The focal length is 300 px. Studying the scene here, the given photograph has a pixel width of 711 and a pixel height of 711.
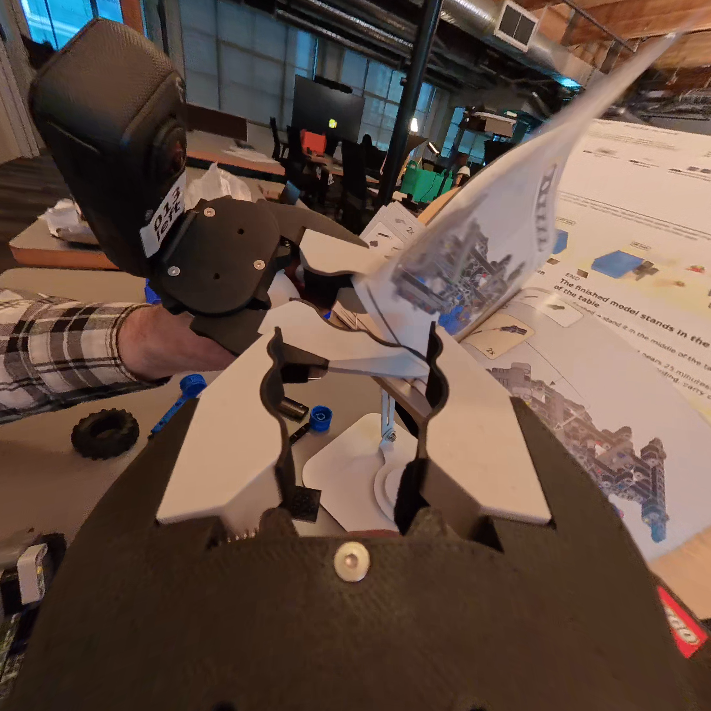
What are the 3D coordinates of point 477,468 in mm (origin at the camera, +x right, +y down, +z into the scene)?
(28, 26, 69)

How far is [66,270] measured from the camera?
23.02 inches

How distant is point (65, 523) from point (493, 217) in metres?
0.41

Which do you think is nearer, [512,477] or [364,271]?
[512,477]

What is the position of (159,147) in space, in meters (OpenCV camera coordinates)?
(-0.063, -0.067, 0.096)

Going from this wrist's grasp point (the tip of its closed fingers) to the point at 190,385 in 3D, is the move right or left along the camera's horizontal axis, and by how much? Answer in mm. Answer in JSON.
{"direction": "left", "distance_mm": 217}

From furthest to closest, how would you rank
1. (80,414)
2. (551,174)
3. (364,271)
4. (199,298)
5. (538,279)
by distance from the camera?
(80,414) → (538,279) → (364,271) → (199,298) → (551,174)

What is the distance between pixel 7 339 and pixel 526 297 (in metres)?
0.37

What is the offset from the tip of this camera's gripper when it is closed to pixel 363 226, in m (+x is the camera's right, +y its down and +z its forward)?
(0.065, -1.102, 2.430)

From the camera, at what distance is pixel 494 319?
236mm

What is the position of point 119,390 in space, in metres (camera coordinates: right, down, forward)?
(-0.178, 0.026, 0.225)

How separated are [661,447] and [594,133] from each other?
37.1 cm

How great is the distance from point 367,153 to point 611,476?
4.64 m

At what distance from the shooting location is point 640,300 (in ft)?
0.72

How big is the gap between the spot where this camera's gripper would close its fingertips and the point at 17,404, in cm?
25.3

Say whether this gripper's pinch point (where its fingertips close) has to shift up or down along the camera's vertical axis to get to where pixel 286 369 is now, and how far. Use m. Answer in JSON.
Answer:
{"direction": "down", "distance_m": 0.022}

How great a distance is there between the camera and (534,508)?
0.201 ft

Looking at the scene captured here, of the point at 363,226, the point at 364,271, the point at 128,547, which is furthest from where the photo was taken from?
the point at 363,226

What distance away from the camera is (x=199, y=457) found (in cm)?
7.1

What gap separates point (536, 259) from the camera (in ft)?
0.45

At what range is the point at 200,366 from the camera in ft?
0.67

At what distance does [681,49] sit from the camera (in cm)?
433.9

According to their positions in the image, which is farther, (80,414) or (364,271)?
(80,414)

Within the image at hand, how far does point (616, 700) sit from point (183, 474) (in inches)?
3.09

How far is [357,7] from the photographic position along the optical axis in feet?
14.57

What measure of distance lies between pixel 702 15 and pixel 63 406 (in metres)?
7.21

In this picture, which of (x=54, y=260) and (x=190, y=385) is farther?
(x=54, y=260)
